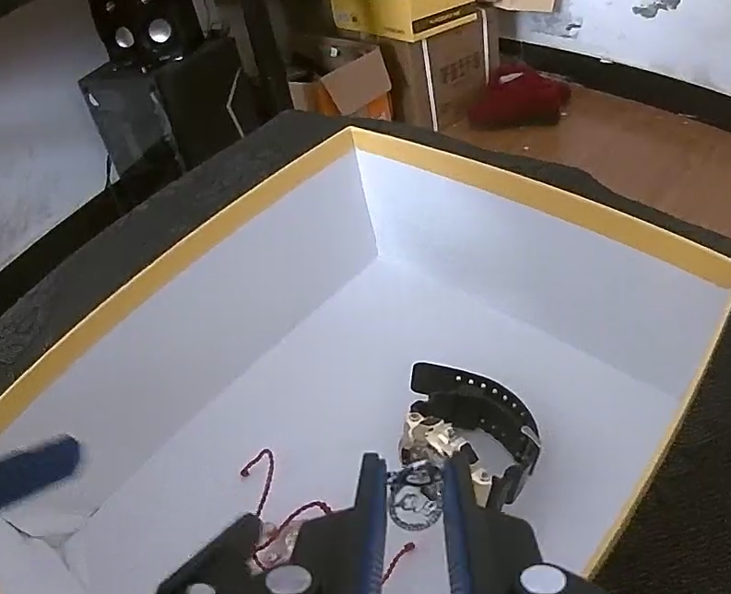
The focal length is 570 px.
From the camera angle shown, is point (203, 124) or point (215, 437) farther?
point (203, 124)

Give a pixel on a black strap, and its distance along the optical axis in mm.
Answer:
(488, 413), 276 mm

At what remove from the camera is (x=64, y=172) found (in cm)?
122.9

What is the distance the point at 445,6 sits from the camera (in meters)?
1.196

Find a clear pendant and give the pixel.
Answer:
(265, 478)

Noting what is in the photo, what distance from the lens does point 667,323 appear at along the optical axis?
25.0 centimetres

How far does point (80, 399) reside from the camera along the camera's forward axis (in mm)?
268

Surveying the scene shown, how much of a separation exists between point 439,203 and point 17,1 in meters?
0.683

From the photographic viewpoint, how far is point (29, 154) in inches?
44.94

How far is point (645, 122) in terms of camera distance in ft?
4.415

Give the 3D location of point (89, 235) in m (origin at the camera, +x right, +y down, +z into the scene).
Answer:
(-0.716, -0.167, 1.337)

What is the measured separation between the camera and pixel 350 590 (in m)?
0.078

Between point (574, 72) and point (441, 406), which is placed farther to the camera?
point (574, 72)

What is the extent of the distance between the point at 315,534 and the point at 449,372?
214 mm

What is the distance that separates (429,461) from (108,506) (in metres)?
0.198

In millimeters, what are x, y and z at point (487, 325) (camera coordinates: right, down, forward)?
(75, 17, 345)

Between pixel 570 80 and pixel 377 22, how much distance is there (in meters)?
0.668

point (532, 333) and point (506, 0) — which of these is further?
point (506, 0)

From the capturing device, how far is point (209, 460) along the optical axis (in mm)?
313
